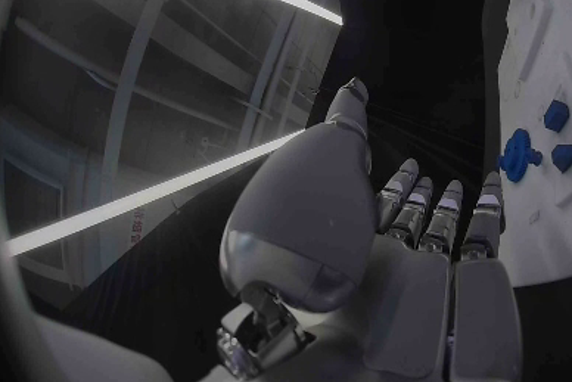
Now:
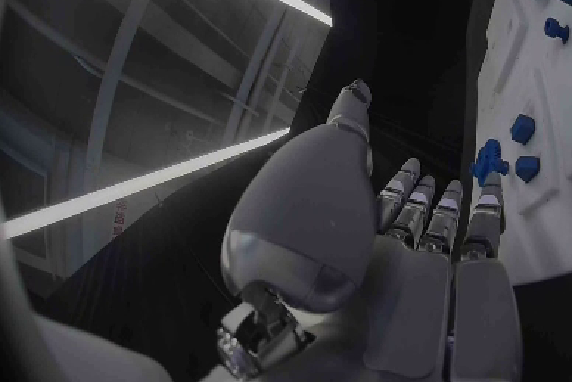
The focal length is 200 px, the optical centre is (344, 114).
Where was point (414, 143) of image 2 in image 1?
[434, 140]
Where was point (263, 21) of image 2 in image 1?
[273, 25]
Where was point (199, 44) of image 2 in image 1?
[211, 52]
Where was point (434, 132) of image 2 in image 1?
[451, 126]
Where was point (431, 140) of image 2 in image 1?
[448, 135]
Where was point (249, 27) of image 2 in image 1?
[260, 31]
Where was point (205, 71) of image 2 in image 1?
[218, 78]
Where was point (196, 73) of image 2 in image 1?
[209, 80]
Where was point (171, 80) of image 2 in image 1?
[184, 89]
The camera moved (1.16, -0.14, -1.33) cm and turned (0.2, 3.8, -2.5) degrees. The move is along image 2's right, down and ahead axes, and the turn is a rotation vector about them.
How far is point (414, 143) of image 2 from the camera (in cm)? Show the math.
Match in image 1: (434, 140)
Lens distortion: small
Without the rotation = (434, 140) rotated by (-0.2, -3.8, 2.5) degrees = (417, 144)
Disparity in x = 417 − 414 = 3 px, too small to triangulate
Depth by eye ≈ 113.3 cm
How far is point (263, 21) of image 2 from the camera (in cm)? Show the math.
Match in image 1: (273, 25)
Lens distortion: too large to triangulate
Depth by eye ≈ 259.7 cm
